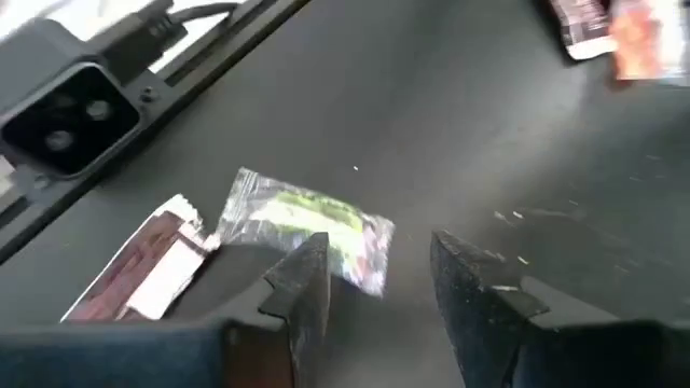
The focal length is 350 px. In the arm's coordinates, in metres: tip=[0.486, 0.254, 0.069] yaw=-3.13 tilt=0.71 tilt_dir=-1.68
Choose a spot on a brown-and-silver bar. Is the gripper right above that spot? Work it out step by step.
Brown-and-silver bar: at (146, 268)
Where the gripper would land: (353, 271)
Offset right in the picture ≈ -0.087 m
Offset up in the picture ≈ -0.002 m
Picture right, in the arm's axes = (cos(yaw), sin(yaw)) = (cos(-3.13), sin(-3.13)) = (-1.000, -0.012)
Picture up, in the arm's axes = (-sin(yaw), cos(yaw)) = (0.012, -1.000)
Move = offset right × picture right + offset up × picture up = -0.087 × (-1.000, -0.012) + (-0.002) × (0.012, -1.000) = (0.087, 0.003) m
New position = tip + move = (0.486, 0.254) + (0.087, 0.003) = (0.573, 0.257) m
Length of the move = √(0.087² + 0.003²) = 0.087 m
Lined up (within 0.02 m)? 0.087 ≥ 0.02, so no
